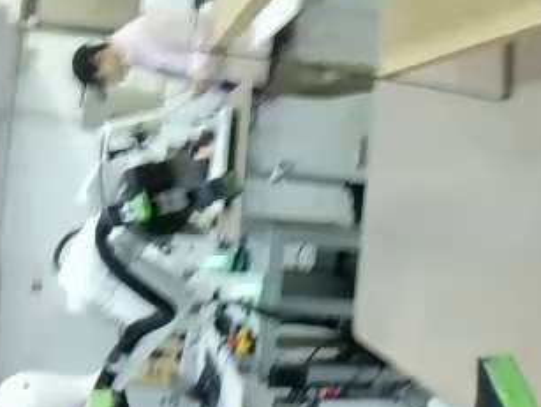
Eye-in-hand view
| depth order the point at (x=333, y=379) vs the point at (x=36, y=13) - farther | The point at (x=36, y=13). |
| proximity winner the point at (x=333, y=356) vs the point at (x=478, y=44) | The point at (x=478, y=44). |
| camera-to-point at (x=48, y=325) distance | 19 feet. |
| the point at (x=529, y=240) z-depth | 2 feet. |
